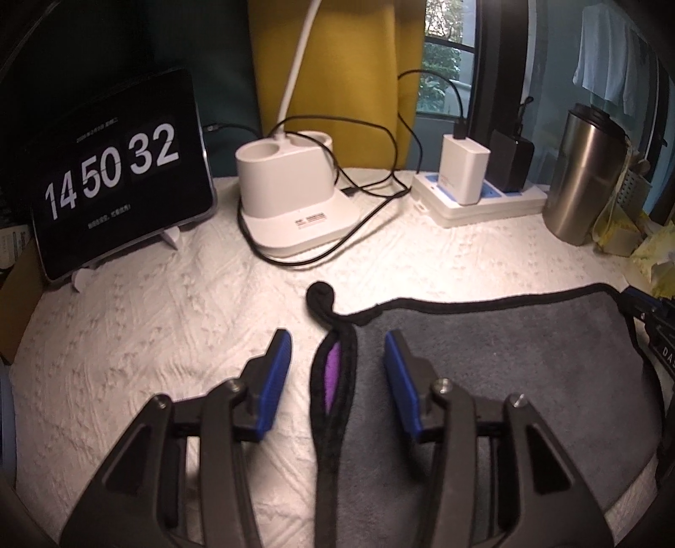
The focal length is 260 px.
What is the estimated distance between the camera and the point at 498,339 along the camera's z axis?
0.144m

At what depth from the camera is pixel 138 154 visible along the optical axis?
0.614ft

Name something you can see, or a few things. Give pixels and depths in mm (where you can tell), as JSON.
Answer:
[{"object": "purple underside", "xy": [333, 371], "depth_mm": 140}, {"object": "tablet clock", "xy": [118, 173]}, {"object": "grey towel", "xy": [498, 371], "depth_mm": 127}, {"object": "power strip", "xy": [491, 208], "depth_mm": 233}]

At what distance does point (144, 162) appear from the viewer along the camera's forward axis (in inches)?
7.58

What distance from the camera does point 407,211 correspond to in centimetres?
25.0

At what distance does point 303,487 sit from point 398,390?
0.074 m

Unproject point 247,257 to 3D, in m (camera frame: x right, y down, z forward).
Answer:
(-0.073, -0.013, 0.207)

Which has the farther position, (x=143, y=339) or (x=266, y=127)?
(x=266, y=127)

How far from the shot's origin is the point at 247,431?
0.065 meters

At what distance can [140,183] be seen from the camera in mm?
197

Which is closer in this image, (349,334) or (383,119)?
(349,334)

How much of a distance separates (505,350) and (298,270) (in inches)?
6.31

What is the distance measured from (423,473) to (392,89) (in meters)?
0.291

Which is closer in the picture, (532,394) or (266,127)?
(532,394)

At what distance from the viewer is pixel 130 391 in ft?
0.399

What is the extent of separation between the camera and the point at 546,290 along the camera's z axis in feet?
0.582

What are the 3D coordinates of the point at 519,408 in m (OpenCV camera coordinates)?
(0.062, 0.045, 0.061)

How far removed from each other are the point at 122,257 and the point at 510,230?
1.394 feet
